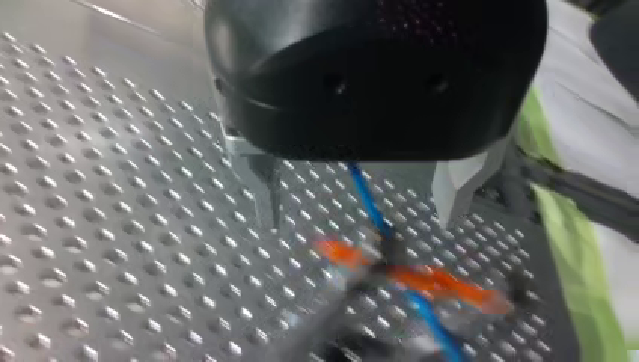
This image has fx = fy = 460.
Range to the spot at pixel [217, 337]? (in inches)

8.8

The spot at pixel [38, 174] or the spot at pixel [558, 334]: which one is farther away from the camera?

spot at pixel [558, 334]

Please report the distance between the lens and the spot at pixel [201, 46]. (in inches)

14.6

